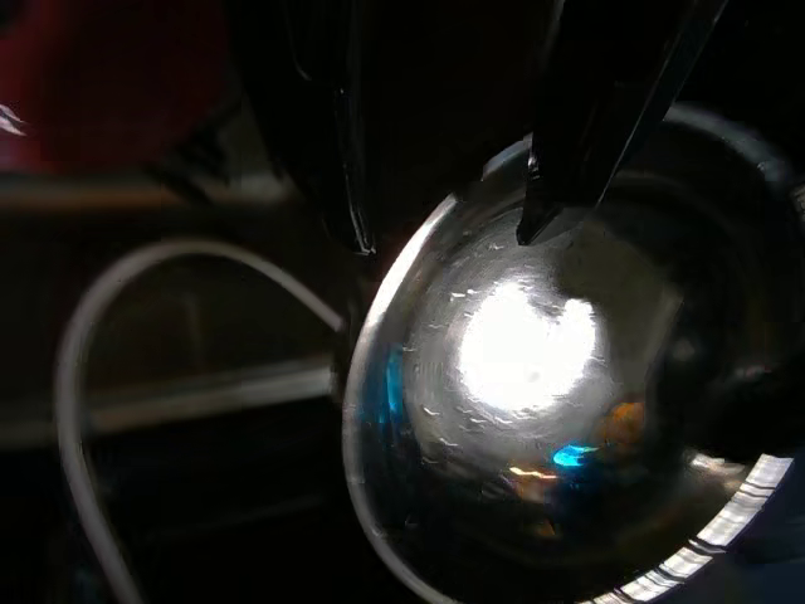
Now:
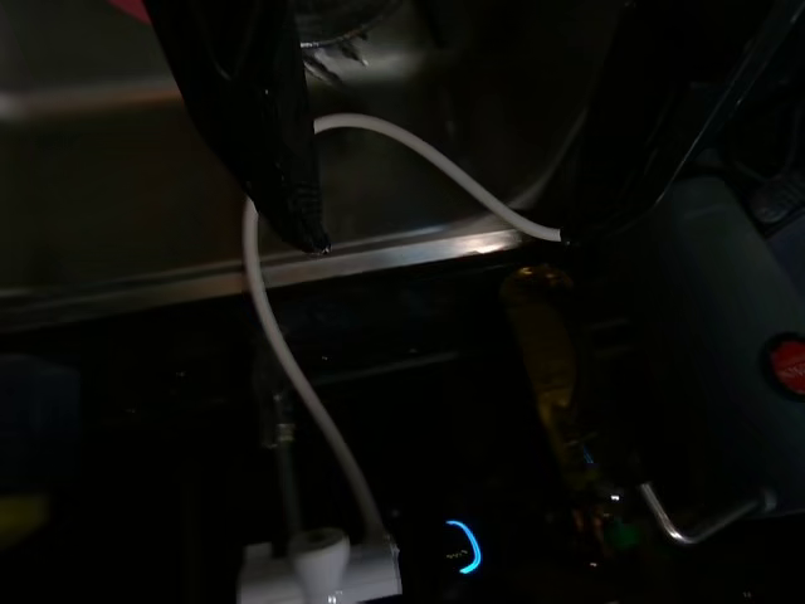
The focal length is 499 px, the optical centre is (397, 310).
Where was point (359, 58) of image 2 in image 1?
[229, 182]
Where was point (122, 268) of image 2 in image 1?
out of view
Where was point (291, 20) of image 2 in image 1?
on the gripper
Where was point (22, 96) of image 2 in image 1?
out of view
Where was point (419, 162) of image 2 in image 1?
[290, 295]
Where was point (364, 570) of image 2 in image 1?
out of view
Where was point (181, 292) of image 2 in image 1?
out of view
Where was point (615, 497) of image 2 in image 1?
out of view
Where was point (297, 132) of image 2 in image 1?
on the gripper
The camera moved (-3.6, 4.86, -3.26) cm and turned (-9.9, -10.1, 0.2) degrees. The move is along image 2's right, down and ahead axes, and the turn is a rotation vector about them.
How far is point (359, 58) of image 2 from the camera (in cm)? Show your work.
In image 1: (229, 182)
Lens distortion: small
Corrected for the turn = (229, 182) rotated by (9.9, 10.1, -0.2) degrees = (315, 93)
Disparity in x = 315 - 359 = -44 px
Pixels from centre = 315 - 397 = -82 px
Depth = (focal length * move right - pixels from centre * move ahead) / disparity = (499 * (-3.6) - (-82) * (-3.26)) / (-44) = (-1796.4 - 267.32) / (-44) = -2063.72 / (-44) = 46.9 cm
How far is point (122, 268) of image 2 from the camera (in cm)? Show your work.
In image 1: out of view, so can't triangulate
Estimated depth ~ 40.1 cm
